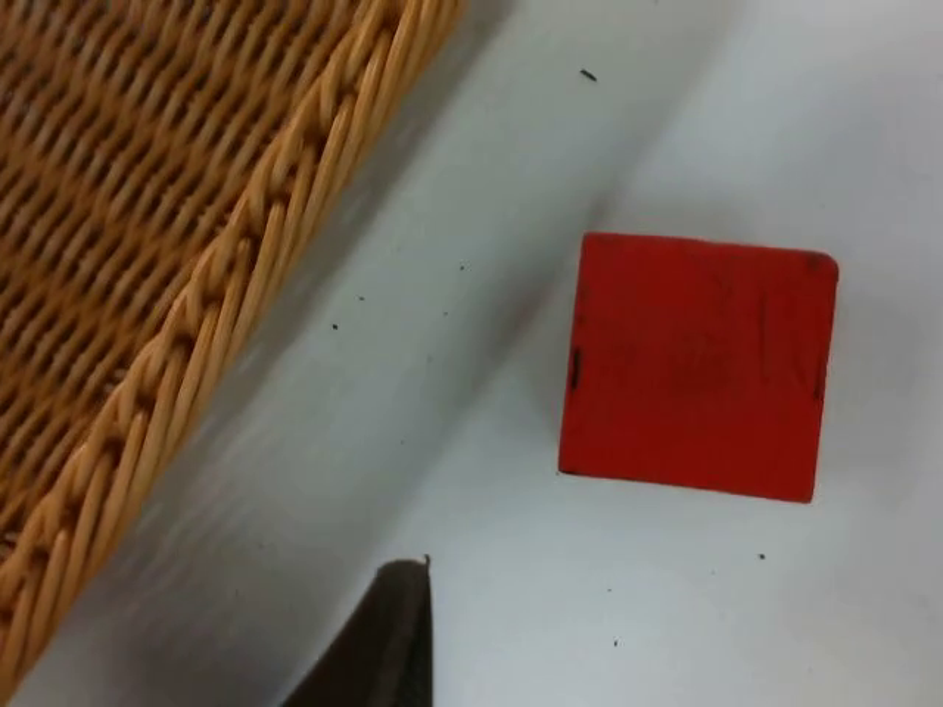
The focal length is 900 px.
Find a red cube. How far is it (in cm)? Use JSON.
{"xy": [693, 367], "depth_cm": 17.4}
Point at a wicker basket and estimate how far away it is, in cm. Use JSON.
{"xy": [223, 295], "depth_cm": 17.2}
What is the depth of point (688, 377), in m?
0.174
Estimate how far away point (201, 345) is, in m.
0.172
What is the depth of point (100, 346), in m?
0.229
